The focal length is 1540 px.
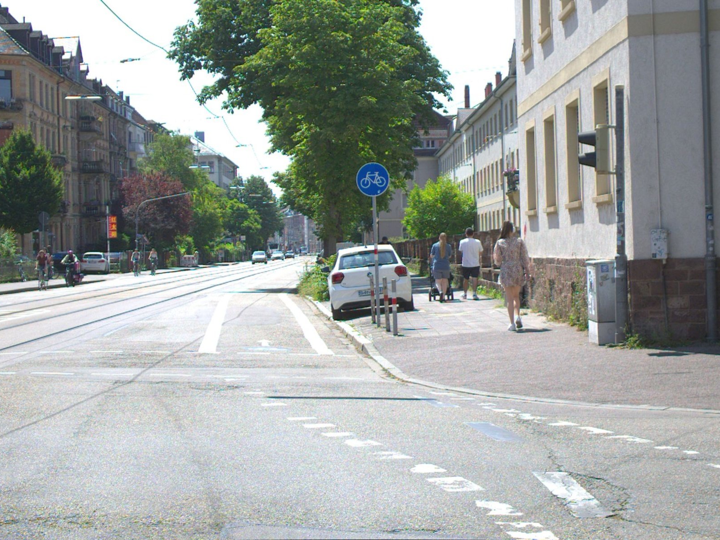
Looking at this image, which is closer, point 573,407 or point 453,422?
point 453,422

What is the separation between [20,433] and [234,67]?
160 feet

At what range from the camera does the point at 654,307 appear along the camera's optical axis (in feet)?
63.2

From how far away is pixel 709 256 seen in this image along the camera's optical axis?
62.7 ft

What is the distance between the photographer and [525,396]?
53.4 feet

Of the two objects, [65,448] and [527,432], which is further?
[527,432]

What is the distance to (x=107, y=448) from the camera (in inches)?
450

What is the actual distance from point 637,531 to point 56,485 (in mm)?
3580

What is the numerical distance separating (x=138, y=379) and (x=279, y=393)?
2336 mm

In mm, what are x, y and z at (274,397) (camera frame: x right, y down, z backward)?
(-875, 1287, -15731)

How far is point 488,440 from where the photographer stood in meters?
11.8

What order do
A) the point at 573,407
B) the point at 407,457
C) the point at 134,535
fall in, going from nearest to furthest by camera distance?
the point at 134,535 < the point at 407,457 < the point at 573,407

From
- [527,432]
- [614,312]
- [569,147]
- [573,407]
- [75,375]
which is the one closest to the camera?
[527,432]

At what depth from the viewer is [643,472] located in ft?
33.4

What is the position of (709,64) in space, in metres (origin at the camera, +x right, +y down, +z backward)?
(4.31, -2.52, -18.99)

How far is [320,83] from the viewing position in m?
48.0

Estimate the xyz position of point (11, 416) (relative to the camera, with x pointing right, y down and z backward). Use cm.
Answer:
(-310, 129, -1374)

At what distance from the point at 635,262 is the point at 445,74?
40.1 meters

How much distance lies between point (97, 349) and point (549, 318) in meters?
8.00

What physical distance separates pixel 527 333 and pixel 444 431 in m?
10.9

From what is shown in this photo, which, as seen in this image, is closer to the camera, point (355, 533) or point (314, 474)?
point (355, 533)

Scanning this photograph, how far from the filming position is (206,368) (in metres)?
19.2

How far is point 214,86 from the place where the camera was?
6118cm
